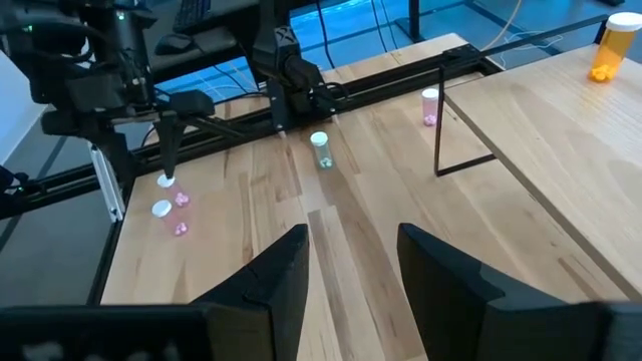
Q: A point one quarter of the way from the orange bottle at x=625, y=21 toward the white-capped pink medicine bottle at x=164, y=212 lies on which side of the orange bottle at x=625, y=21, left or right?
A: left
Q: Would sliding the orange bottle at x=625, y=21 rightward in the image start closing the horizontal gap to the white-capped pink medicine bottle at x=164, y=212?
A: no
Q: If rows were numbered upward starting from the bottom edge, which of the white-capped pink medicine bottle at x=164, y=212 or the orange bottle at x=625, y=21 would be in a lower-numbered row?
A: the white-capped pink medicine bottle
